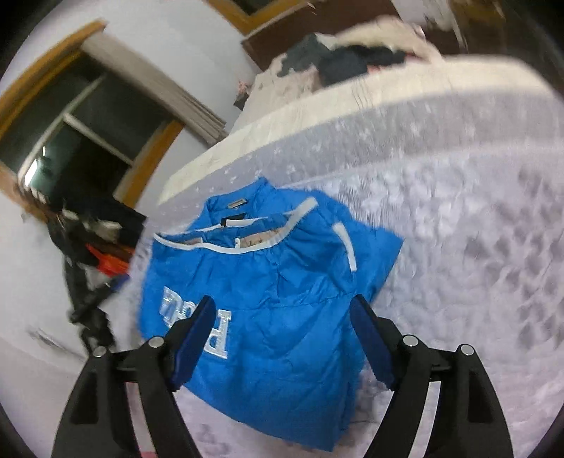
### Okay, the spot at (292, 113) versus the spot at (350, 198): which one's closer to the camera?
the spot at (350, 198)

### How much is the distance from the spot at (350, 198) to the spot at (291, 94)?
148.9cm

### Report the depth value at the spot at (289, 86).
143.8cm

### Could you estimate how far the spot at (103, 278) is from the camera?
114.9cm

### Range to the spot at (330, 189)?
29.2cm

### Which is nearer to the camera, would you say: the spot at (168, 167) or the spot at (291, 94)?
the spot at (291, 94)

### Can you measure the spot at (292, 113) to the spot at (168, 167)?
165.7cm

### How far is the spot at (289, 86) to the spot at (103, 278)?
206.5cm

